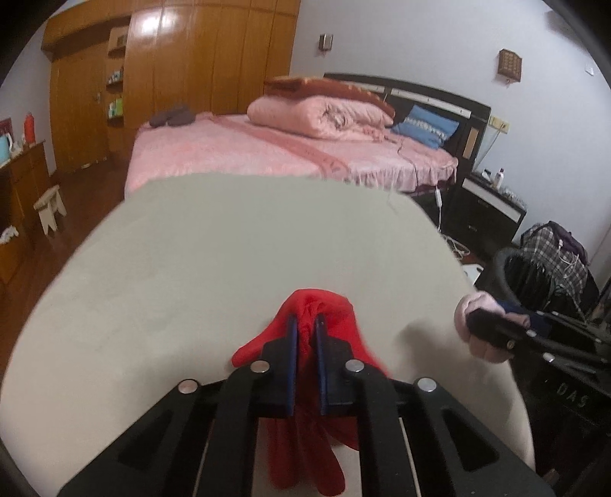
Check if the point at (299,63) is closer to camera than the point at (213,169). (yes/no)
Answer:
No.
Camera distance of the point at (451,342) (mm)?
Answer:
The estimated depth of the point at (451,342) from the camera is 186 millimetres.
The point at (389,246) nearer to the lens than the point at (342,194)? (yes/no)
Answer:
Yes.
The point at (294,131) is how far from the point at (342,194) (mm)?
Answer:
The Euclidean distance from the point at (342,194) to the point at (294,131) measures 835 millimetres.
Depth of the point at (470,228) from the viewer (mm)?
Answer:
Looking through the camera, the point at (470,228) is about 1269 millimetres away.
